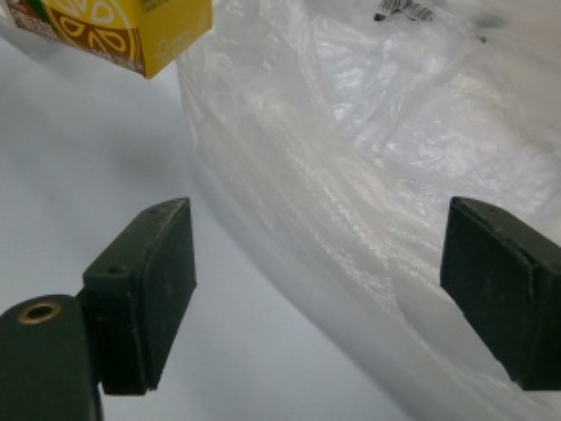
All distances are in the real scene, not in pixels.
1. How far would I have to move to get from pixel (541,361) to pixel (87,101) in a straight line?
Around 29.2 centimeters.
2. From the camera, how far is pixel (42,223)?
Estimated at 23.6 centimeters.
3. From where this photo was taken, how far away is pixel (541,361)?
Close to 6.9 centimeters.
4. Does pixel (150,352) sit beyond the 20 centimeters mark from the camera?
no
